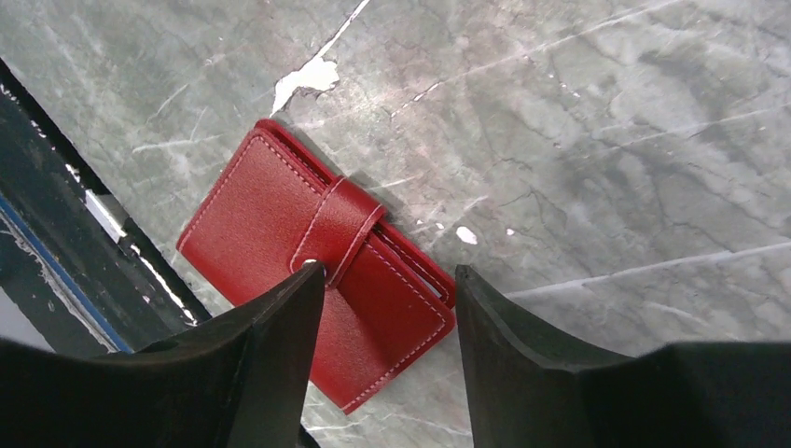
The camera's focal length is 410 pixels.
* **L/R of the card holder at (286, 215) w.r.t. gripper:** left
* **forward gripper travel left to the card holder:** 2.2 centimeters
